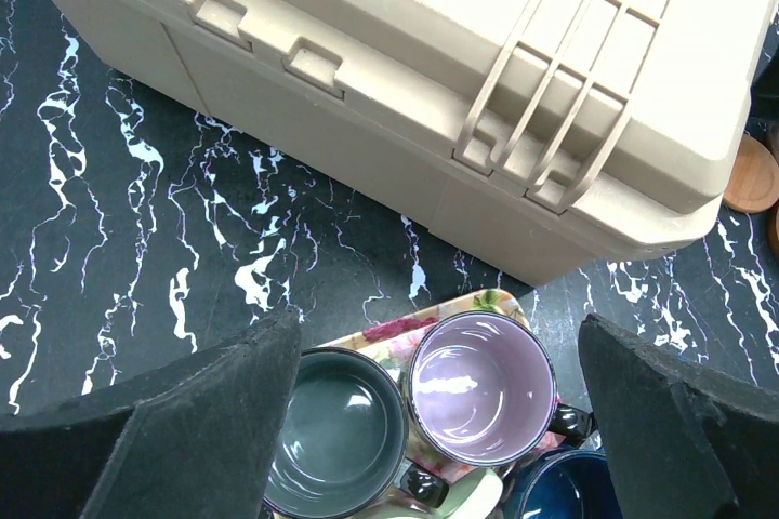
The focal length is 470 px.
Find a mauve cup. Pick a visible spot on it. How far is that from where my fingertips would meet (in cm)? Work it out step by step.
Where the fingertips would meet: pixel (438, 320), depth ≈ 14.9 cm
Mauve cup: pixel (482, 381), depth ≈ 30.0 cm
Ahead = object depth - fingertip depth = 30.0 - 14.9 = 15.1 cm
Right of the fingertips ≈ 2.5 cm
Down from the fingertips ≈ 5.7 cm
Total distance = √(ahead² + right² + down²) = √(15.1² + 2.5² + 5.7²) = 16.3 cm
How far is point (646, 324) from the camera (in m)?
0.404
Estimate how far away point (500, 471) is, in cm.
28.3
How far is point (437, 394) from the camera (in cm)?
28.9
